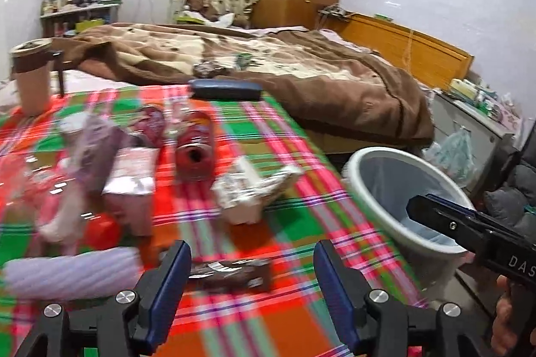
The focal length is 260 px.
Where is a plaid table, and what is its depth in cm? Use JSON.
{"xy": [214, 347], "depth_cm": 14.8}
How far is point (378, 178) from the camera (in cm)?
44.6
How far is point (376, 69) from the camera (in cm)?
112.9
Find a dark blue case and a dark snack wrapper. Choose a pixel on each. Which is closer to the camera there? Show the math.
Dark blue case: at (225, 89), depth ≈ 48.2 cm
Dark snack wrapper: at (231, 272), depth ≈ 19.3 cm
Comparison: 19.3 < 48.2
Closer to the camera: dark snack wrapper
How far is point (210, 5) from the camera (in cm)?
222.1
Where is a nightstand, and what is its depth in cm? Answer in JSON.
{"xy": [467, 121], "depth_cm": 80.5}
